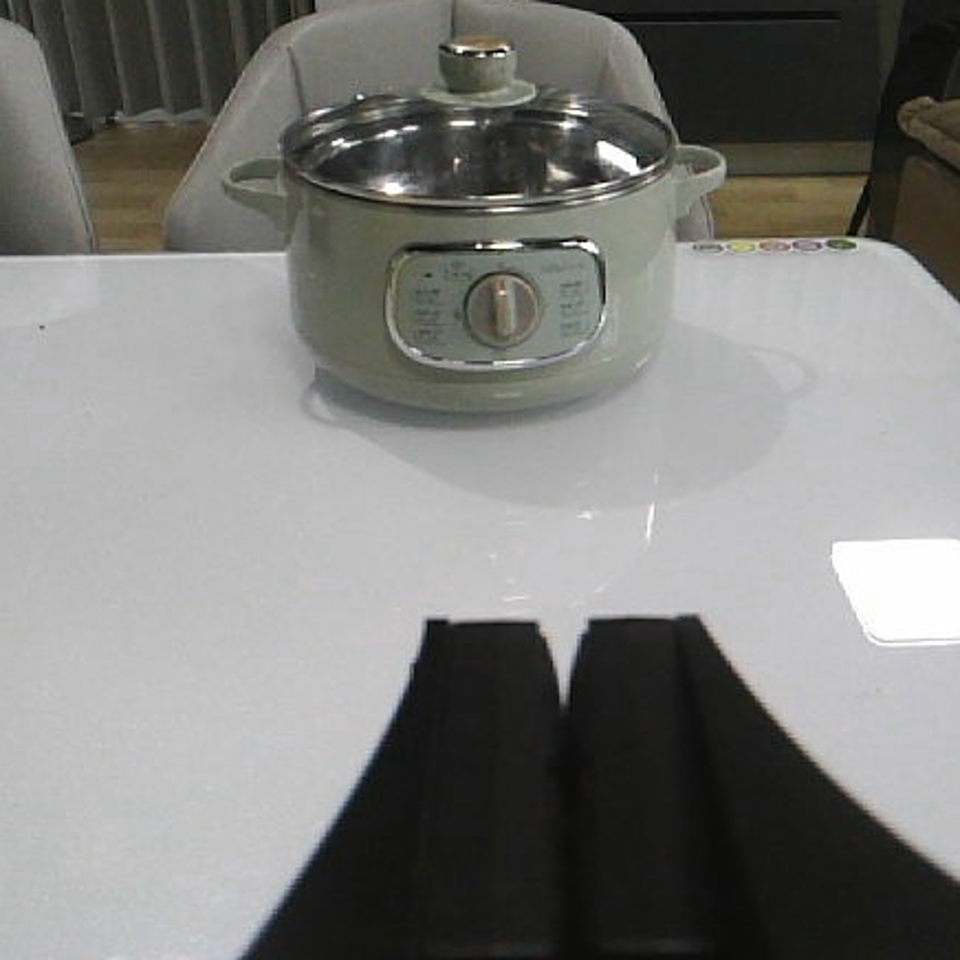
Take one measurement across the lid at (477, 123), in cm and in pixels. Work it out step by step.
Real size ≈ 23.0 cm
Edge pixels: (305, 116), (670, 131)
Size in the image = √((670 − 305)² + (131 − 116)²) = 365 px
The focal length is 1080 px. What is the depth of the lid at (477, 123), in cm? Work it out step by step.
Distance from the camera = focal length × real size / size in the image = 1080 × 23.0 / 365 = 68.1 cm
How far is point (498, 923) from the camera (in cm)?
7.6
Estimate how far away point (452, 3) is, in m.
1.035
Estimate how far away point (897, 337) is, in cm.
76.3
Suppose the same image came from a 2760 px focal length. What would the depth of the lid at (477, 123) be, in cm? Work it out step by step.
Distance from the camera = focal length × real size / size in the image = 2760 × 23.0 / 365 = 173.9 cm
